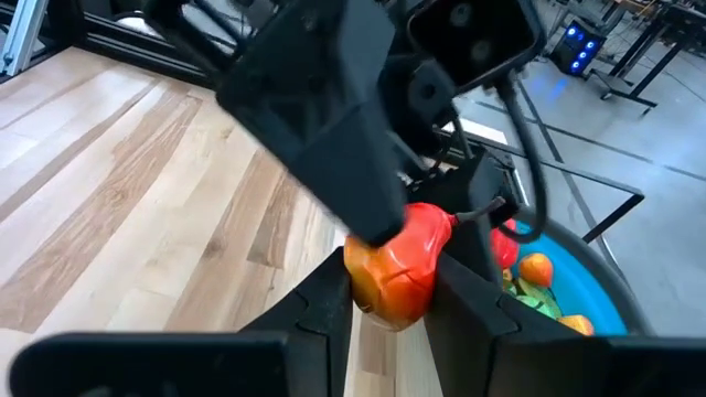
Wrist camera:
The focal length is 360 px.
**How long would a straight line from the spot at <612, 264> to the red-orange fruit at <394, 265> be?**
2.410 m

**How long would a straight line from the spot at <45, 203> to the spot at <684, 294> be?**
2.730 m

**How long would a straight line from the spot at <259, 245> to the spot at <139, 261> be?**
0.116 m

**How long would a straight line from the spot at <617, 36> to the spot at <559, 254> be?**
5.119 m

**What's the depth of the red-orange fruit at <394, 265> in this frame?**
0.085 m

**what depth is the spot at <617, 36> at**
4.137 m

